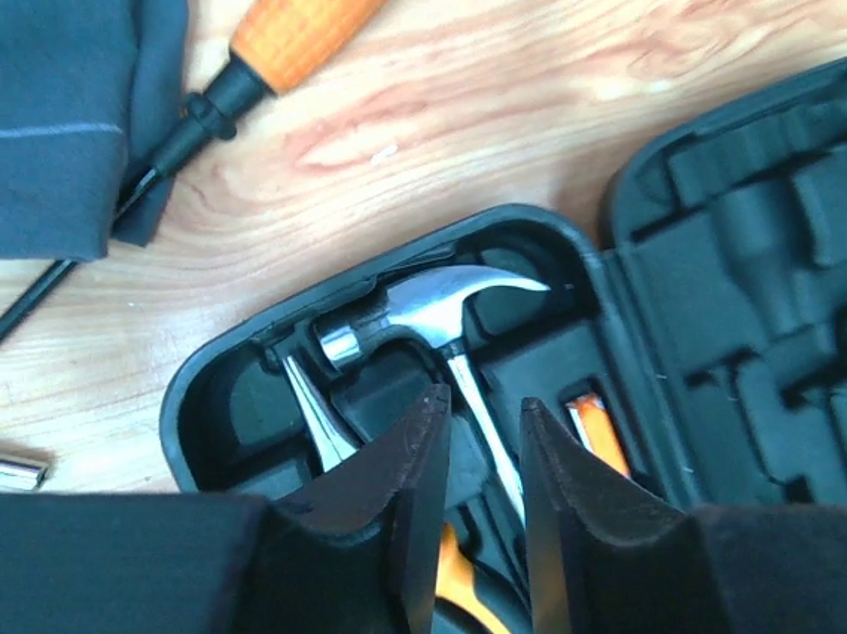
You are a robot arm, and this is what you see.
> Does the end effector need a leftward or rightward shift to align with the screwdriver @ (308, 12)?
Left.
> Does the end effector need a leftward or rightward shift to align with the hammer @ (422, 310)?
Left.
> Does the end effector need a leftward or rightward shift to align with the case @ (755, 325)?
Right.
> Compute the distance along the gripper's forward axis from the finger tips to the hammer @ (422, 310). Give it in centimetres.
4.1 cm.
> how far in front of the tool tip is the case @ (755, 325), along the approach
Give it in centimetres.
6.4 cm.
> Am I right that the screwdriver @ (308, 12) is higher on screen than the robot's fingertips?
Yes.
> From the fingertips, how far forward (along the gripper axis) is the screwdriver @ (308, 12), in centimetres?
9.7 cm.
